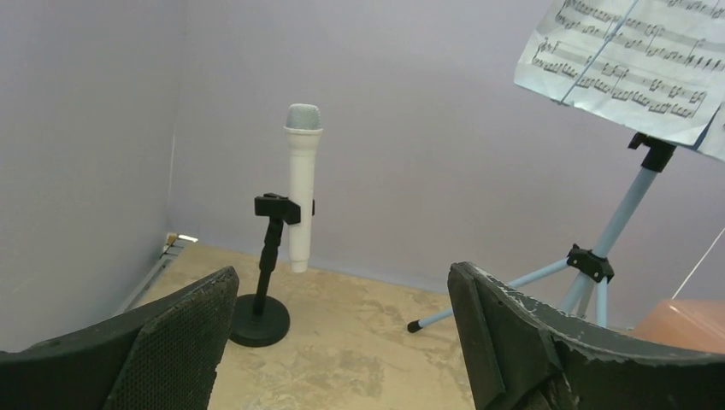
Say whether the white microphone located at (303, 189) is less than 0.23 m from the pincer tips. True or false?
false
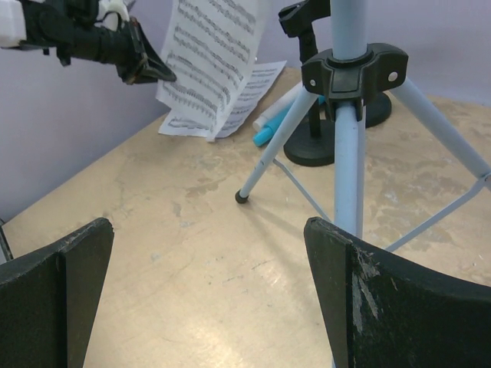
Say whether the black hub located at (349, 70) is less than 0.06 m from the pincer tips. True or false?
false
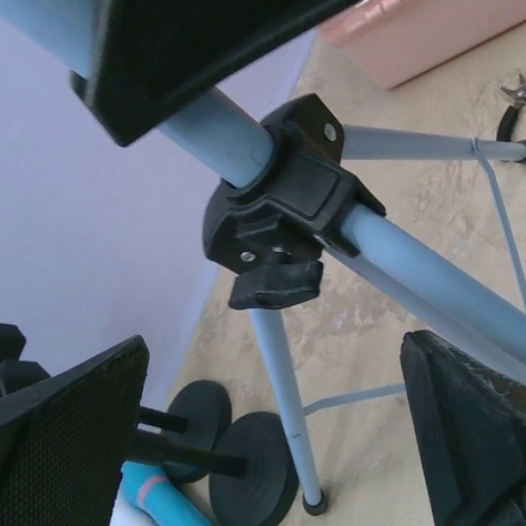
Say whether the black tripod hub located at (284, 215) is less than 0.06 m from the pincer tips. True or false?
true
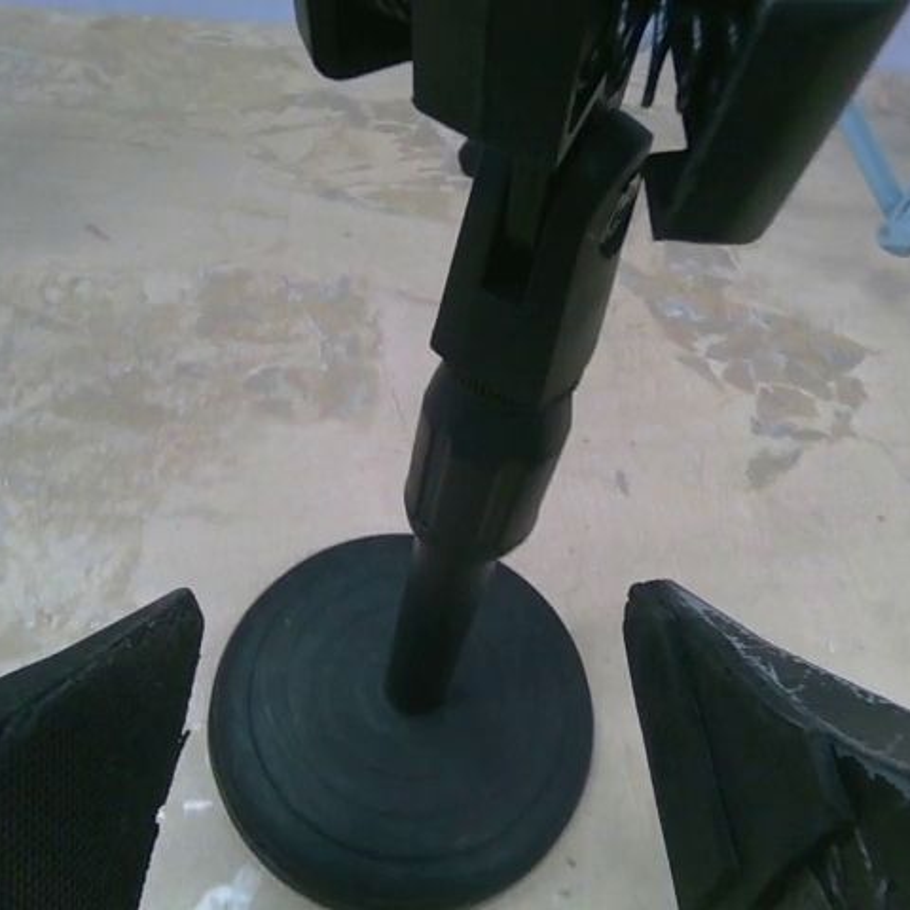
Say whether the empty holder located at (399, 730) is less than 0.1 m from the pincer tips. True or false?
true
